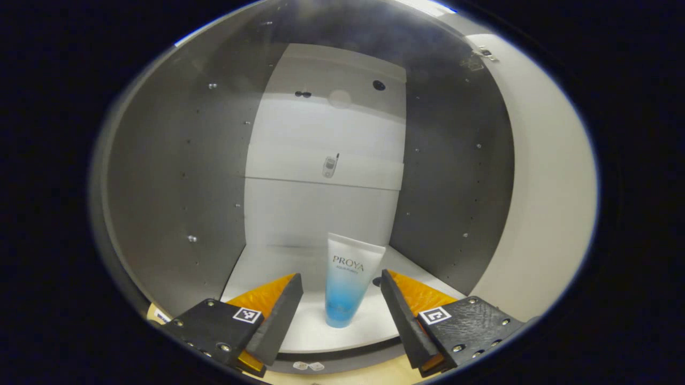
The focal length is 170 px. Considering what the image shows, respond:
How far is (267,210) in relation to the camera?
1.117ft

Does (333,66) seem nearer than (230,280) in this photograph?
No

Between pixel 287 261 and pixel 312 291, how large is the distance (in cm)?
10.7

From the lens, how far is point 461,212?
0.785 feet

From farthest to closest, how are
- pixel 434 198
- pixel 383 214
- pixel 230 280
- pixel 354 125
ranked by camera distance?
1. pixel 383 214
2. pixel 354 125
3. pixel 434 198
4. pixel 230 280

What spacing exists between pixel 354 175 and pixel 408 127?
8.56 inches

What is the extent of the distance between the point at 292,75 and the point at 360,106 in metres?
0.20

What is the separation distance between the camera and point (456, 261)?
22.5 cm

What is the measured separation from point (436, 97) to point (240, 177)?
0.47 metres

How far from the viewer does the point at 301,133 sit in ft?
1.12

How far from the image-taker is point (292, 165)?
1.131ft

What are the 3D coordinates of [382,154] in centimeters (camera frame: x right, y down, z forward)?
(10.4, -11.3, 40.4)

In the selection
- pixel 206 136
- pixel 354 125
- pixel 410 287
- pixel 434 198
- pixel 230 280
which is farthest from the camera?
pixel 354 125

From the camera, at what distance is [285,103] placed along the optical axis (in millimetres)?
321

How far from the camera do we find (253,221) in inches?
13.20

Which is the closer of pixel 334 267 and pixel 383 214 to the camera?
pixel 334 267

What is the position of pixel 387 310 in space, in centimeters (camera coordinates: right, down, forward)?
(6.6, 18.6, 18.3)

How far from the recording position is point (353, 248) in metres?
0.13

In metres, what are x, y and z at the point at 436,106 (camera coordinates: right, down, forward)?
(0.215, -0.226, 0.289)

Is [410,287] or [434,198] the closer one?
[410,287]

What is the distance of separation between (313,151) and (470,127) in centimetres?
32.1

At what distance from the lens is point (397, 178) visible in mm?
422

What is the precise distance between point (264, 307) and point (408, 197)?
1.266 ft
